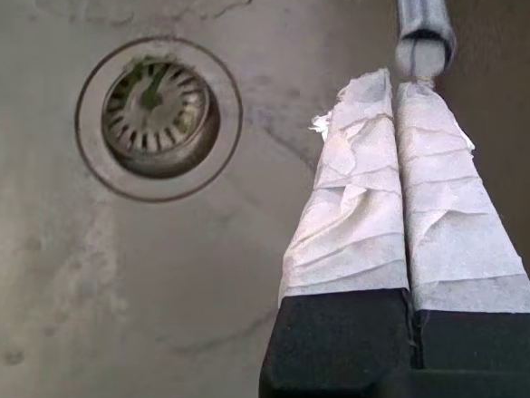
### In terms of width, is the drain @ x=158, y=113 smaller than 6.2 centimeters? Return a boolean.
false

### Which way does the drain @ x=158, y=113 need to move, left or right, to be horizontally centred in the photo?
right

